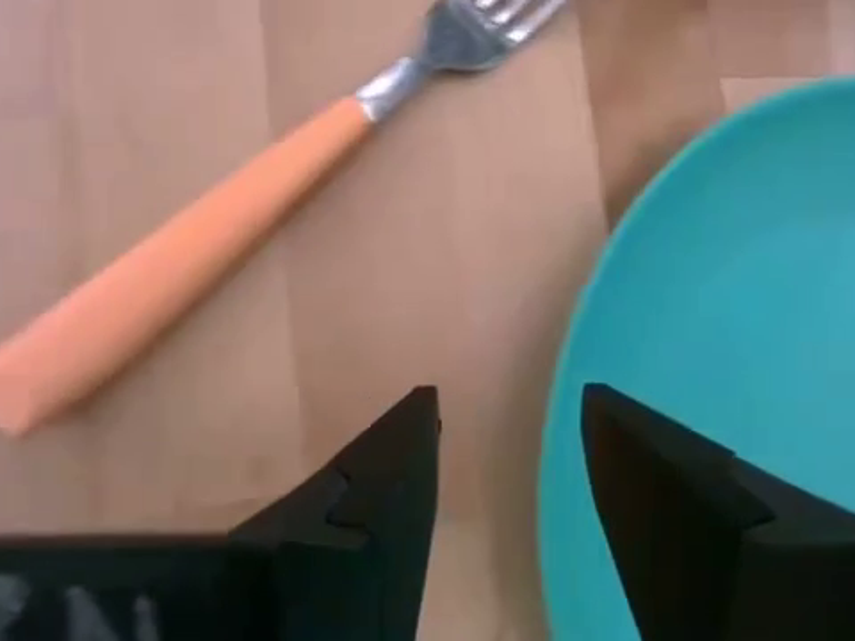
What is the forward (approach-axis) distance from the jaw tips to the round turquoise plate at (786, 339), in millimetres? 71 millimetres
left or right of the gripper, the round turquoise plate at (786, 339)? right
